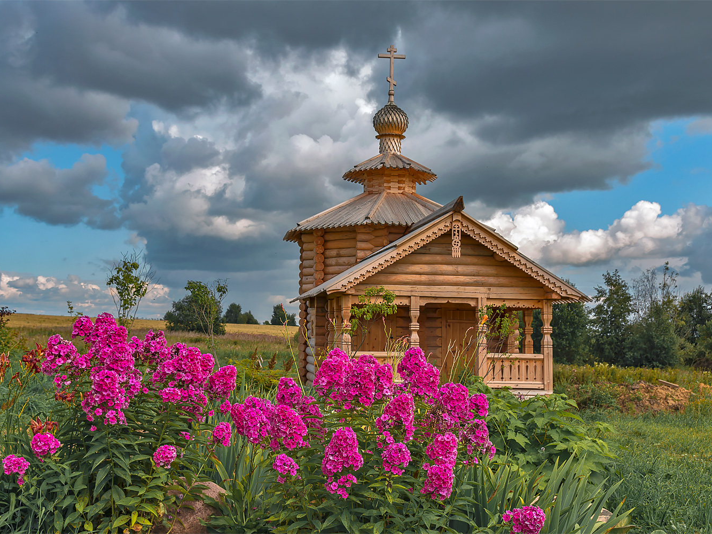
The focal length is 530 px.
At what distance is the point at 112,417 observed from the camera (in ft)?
11.9

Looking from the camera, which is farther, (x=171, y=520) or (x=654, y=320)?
(x=654, y=320)

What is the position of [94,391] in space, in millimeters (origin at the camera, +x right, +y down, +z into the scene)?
(-1781, 851, 3618)

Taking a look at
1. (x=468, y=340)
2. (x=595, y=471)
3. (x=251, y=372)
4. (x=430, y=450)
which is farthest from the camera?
(x=468, y=340)

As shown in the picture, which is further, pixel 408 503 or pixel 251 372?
pixel 251 372

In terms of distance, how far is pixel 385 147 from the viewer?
73.0 ft

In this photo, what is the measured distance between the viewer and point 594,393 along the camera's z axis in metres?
15.5

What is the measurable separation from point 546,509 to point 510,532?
1.47 feet

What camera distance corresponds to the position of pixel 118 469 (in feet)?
12.5

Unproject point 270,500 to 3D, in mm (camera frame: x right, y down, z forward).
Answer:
(-613, 1678, 3799)

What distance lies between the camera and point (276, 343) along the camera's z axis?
35852 mm

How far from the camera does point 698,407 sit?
48.2ft

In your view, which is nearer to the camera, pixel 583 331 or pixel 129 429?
pixel 129 429

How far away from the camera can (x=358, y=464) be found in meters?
3.23

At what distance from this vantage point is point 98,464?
3.78 metres

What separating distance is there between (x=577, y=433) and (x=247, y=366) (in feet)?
28.3

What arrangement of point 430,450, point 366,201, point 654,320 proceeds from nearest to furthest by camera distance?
point 430,450
point 366,201
point 654,320

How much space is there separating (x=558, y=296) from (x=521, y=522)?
41.3 ft

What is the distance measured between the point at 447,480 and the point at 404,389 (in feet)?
2.35

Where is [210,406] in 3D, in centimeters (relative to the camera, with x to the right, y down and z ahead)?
(-138, 133, 503)

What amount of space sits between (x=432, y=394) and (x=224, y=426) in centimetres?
160

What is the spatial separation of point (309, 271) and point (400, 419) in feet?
57.4

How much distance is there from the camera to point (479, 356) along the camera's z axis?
1444cm
